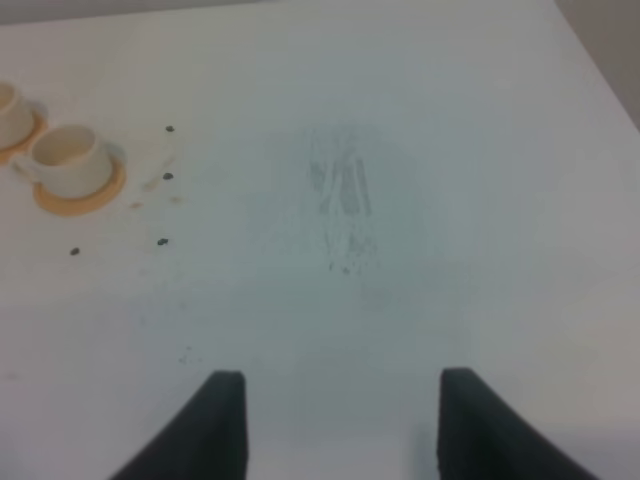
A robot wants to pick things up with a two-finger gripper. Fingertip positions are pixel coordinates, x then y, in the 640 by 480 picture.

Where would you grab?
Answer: [[56, 205], [118, 153]]

